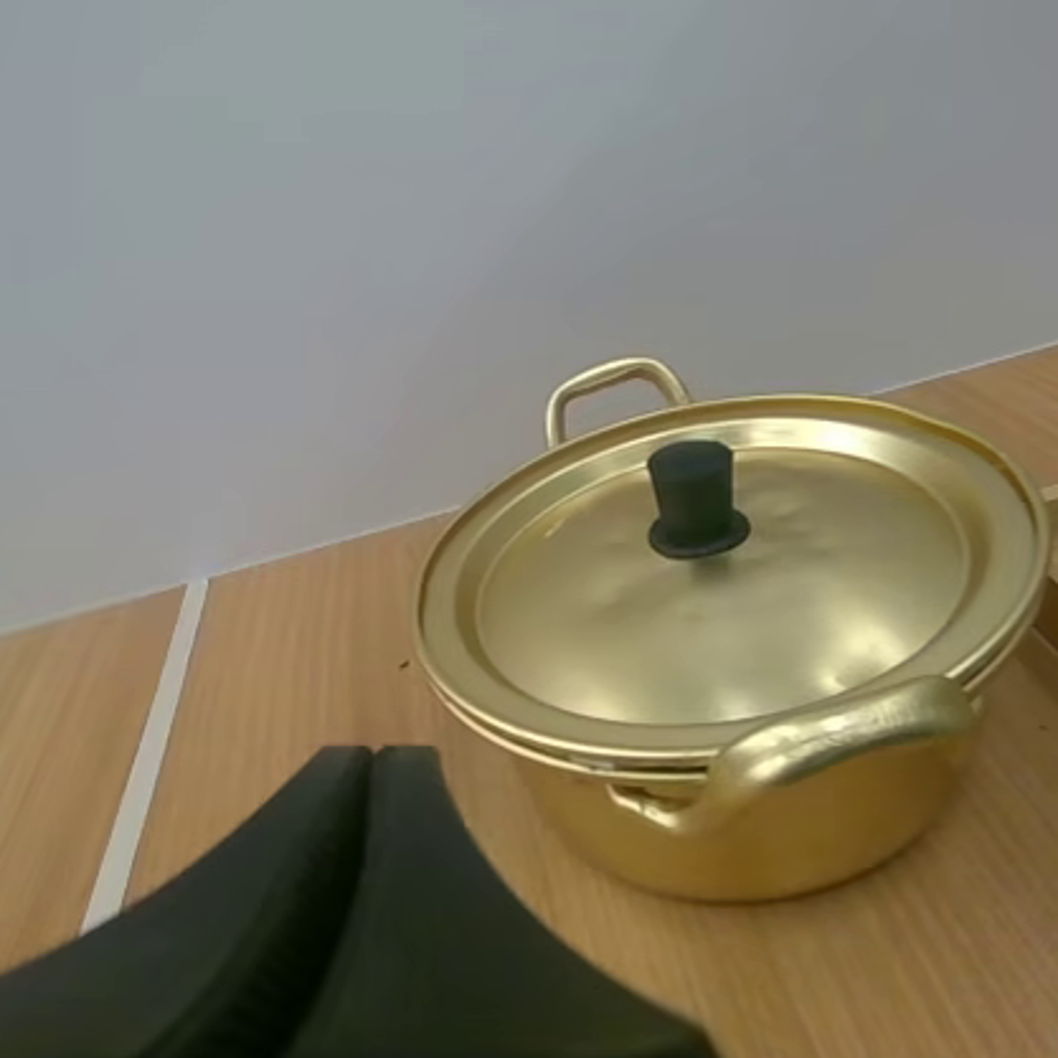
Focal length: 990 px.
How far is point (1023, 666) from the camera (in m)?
0.301
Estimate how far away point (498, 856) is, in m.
0.291
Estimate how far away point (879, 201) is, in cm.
42.8
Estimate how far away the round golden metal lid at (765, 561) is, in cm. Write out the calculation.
Actual size ~ 16.3 cm
Edge pixels: (425, 662), (1028, 484)
Apparent size = sqrt((1028 - 425)**2 + (662 - 484)**2) = 629 px
Depth = focal length * actual size / apparent size = 990 * 16.3 / 629 = 25.7 cm
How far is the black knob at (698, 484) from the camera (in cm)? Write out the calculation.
Actual size ~ 3.1 cm
Edge pixels: (697, 440), (701, 556)
Apparent size = sqrt((701 - 697)**2 + (556 - 440)**2) = 116 px
Depth = focal length * actual size / apparent size = 990 * 3.1 / 116 = 26.5 cm
